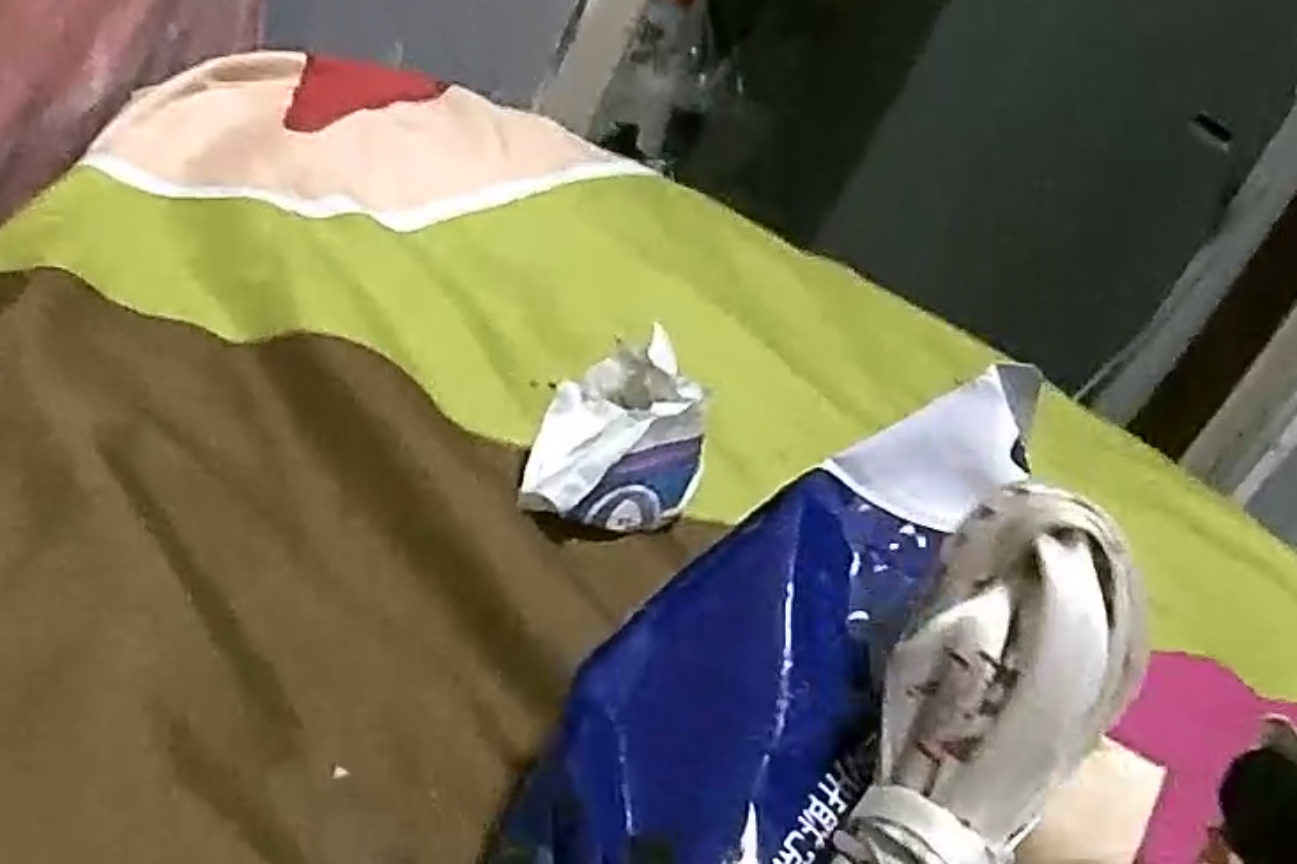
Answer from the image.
Prompt: Suppose a cable pulls the blue plastic wrapper near (726, 694) and the small crumpled white-and-blue wrapper near (620, 455) toward the lens at the same speed. Does the blue plastic wrapper near (726, 694) arrive first?
A) no
B) yes
Response: B)

Prompt: Which side edge of the image is the knotted white printed bag near (991, 748) not close to, left or right?
A) right
B) left
Response: B)

